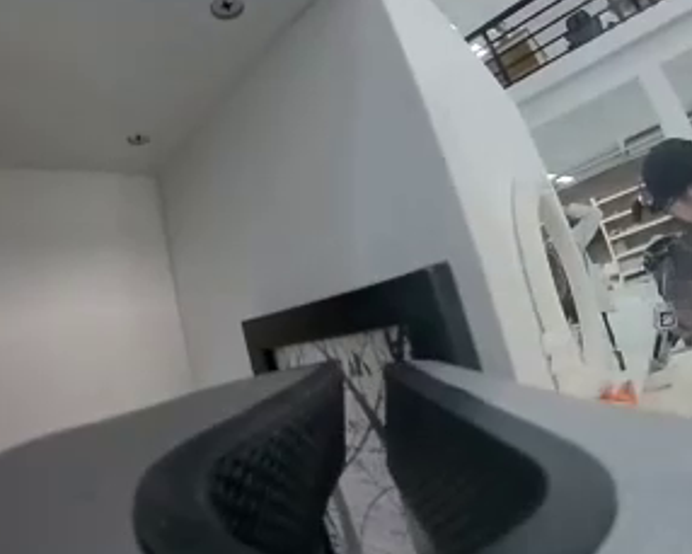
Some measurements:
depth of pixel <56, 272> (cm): 22
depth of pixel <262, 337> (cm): 16
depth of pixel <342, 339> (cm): 13
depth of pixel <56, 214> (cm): 22
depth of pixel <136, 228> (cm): 26
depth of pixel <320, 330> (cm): 14
